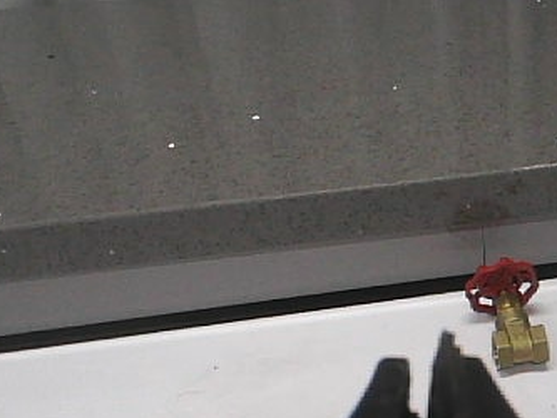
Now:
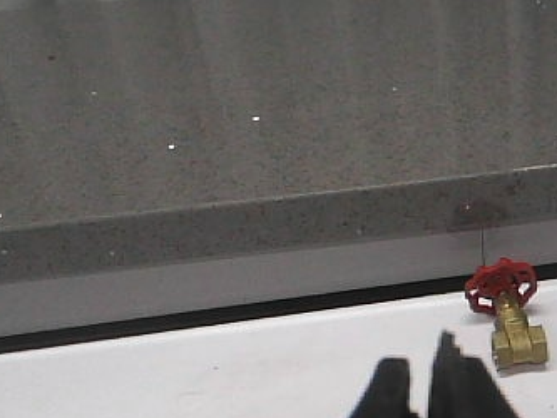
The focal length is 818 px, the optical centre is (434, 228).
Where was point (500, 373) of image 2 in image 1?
[501, 373]
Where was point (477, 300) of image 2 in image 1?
[478, 299]
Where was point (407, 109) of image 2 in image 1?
[407, 108]
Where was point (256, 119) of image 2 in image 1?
[256, 118]
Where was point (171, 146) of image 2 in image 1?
[171, 145]
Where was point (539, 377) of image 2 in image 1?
[540, 376]
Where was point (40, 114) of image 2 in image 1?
[40, 113]
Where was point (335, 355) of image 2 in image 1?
[335, 354]
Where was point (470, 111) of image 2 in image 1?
[471, 110]
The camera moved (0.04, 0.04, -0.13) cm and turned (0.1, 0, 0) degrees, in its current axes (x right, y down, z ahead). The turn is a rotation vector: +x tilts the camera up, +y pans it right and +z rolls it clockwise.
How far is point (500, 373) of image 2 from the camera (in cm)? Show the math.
In image 1: (501, 373)
Lens distortion: small
Without the rotation = (501, 373) rotated by (-0.1, 0, 0) degrees = (501, 374)
Parallax in x = 501 − 500 = 1 px, too small to triangulate
Depth by eye ≈ 52.8 cm
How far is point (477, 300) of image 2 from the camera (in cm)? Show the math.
In image 1: (478, 299)
Lens distortion: small
Without the rotation = (478, 299) rotated by (-0.1, 0, 0) degrees = (478, 300)
Parallax in x = 478 − 477 = 1 px, too small to triangulate
Depth by eye ≈ 57.4 cm
